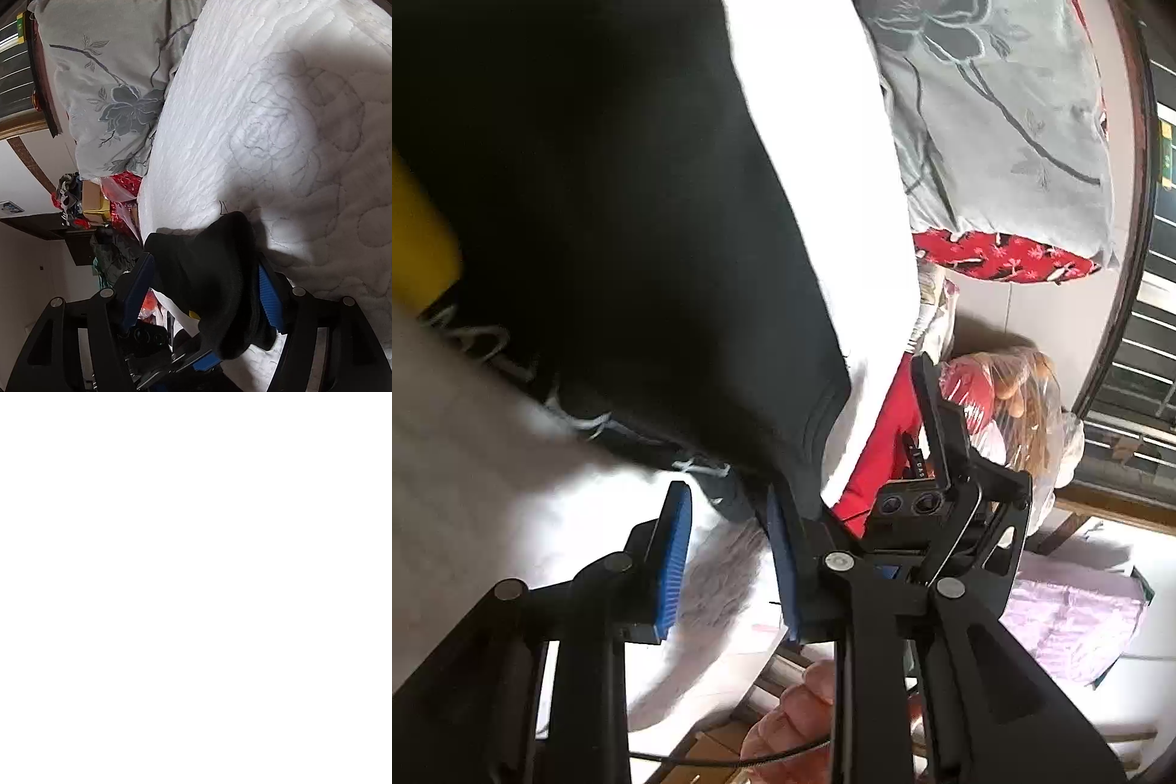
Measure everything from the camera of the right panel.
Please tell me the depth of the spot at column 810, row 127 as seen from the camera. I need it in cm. 16.4 centimetres
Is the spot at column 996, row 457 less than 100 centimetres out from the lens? yes
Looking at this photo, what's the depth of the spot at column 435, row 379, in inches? 2.2 inches
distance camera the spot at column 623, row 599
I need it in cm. 6.3 centimetres
